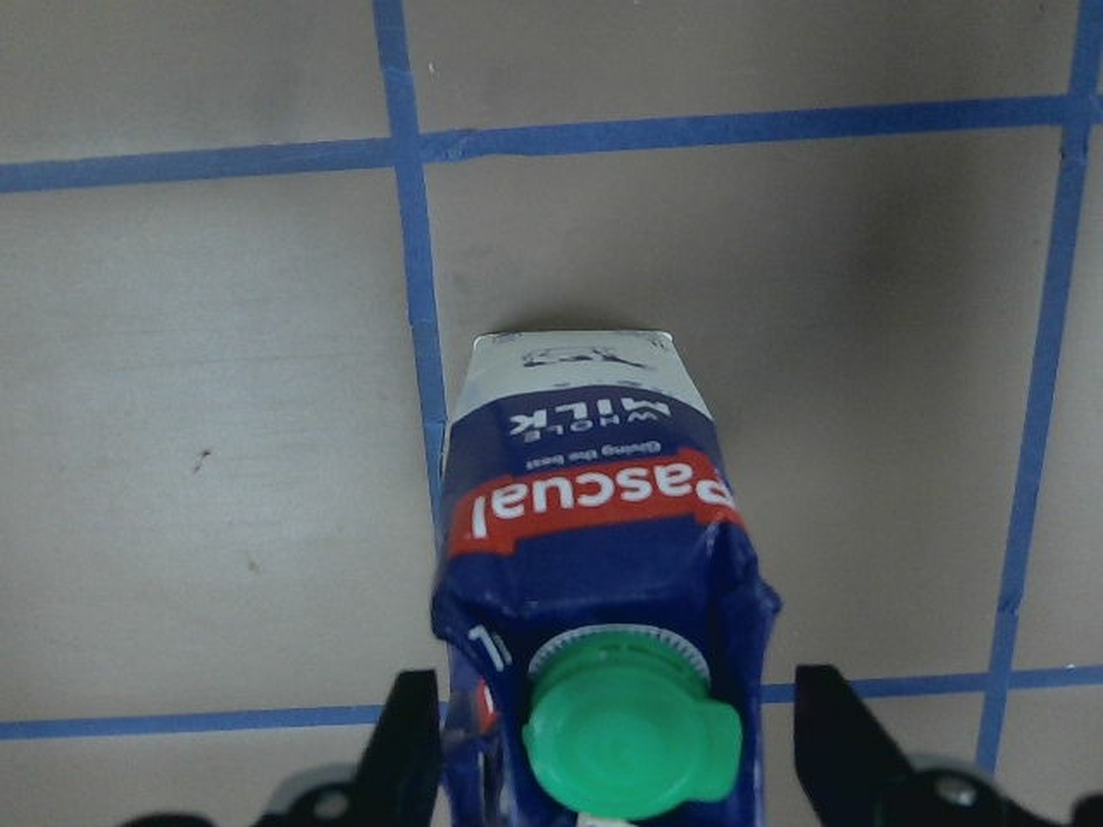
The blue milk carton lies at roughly 136 millimeters from the camera.
